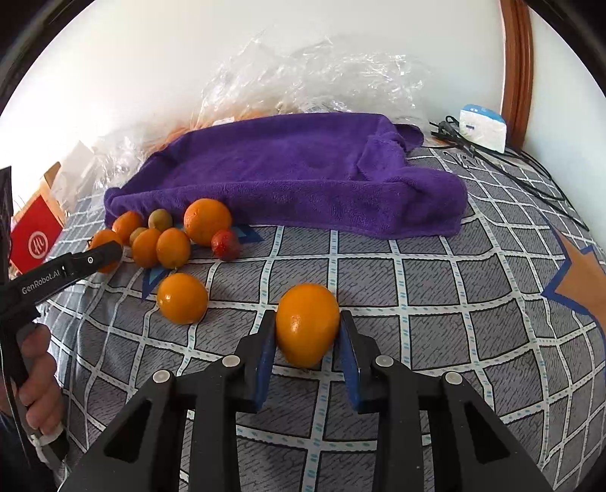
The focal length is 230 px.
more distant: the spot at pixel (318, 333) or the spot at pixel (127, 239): the spot at pixel (127, 239)
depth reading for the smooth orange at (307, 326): 9.7 cm
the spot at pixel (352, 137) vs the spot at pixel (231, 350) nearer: the spot at pixel (231, 350)
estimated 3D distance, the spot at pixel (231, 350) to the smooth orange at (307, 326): 5.4 cm
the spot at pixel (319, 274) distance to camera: 14.8 cm
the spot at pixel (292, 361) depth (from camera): 10.1 cm
